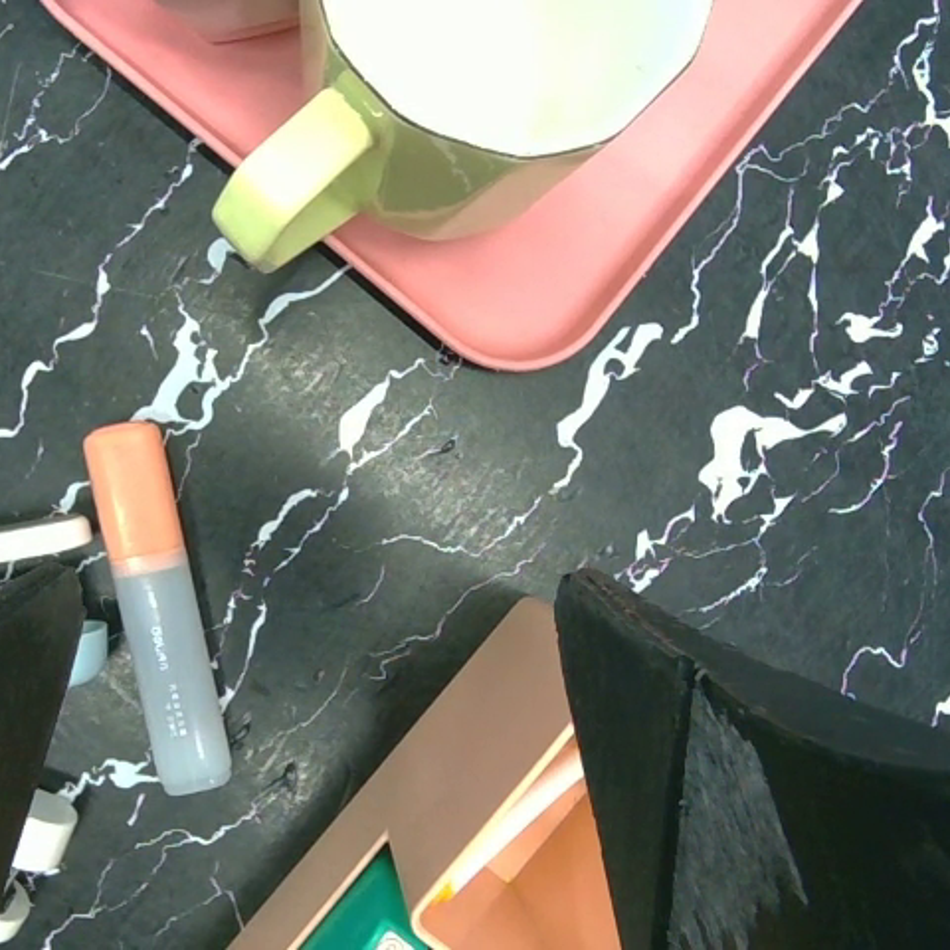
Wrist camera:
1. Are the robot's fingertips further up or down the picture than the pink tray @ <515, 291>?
down
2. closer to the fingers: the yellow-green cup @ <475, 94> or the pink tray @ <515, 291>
the yellow-green cup
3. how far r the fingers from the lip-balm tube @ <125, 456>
roughly 12.8 centimeters
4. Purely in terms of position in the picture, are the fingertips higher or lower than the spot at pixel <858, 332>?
lower
